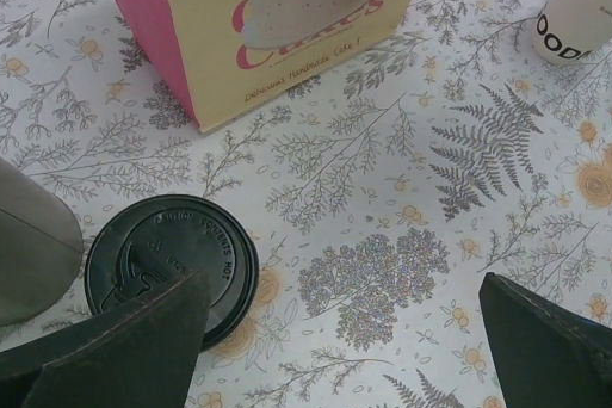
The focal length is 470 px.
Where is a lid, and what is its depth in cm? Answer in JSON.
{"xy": [166, 235], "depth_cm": 25.0}
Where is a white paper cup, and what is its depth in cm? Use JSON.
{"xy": [588, 11], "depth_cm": 39.9}
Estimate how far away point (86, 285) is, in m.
0.237
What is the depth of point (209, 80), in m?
0.319
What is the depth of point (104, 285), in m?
0.233
